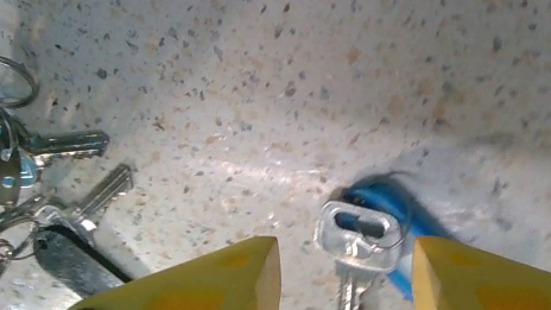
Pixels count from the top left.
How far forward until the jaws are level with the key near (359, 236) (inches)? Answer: Roughly 1.3 in ahead of the tips.
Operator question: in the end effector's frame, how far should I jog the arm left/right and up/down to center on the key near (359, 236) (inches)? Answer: Move 0.2 in right and 1.0 in down.
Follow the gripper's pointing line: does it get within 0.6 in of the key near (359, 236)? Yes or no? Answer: no
